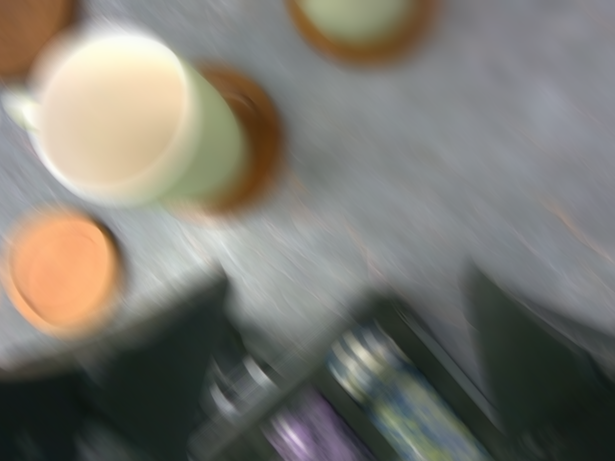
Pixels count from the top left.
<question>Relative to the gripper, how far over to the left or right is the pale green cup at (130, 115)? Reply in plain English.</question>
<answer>0.129 meters to the left.</answer>
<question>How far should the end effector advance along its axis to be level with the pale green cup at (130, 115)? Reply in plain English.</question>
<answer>About 0.124 meters.</answer>
